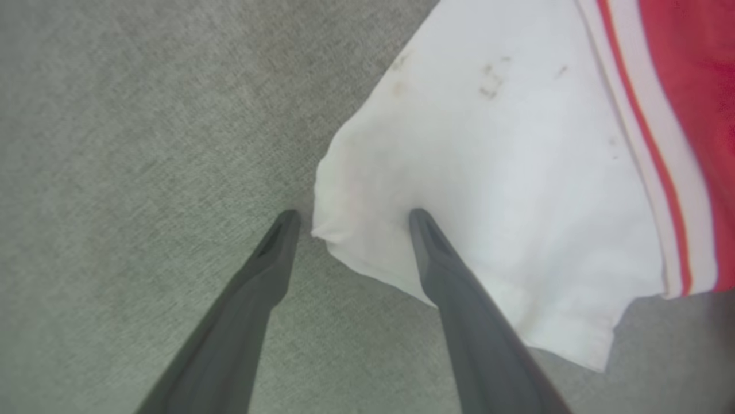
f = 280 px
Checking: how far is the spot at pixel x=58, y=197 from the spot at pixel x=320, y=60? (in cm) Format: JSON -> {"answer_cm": 11.1}
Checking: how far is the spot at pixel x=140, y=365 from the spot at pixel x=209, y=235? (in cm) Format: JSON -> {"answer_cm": 6.7}
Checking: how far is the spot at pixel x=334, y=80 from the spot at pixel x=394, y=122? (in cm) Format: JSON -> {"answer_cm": 2.6}
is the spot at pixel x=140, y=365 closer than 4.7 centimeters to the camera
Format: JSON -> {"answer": false}
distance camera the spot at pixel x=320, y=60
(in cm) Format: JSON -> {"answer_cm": 9.4}
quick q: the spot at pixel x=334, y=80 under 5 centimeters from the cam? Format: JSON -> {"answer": false}
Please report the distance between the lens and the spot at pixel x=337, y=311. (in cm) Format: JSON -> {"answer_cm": 10.9}
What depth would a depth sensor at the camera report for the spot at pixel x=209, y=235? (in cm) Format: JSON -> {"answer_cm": 10.3}
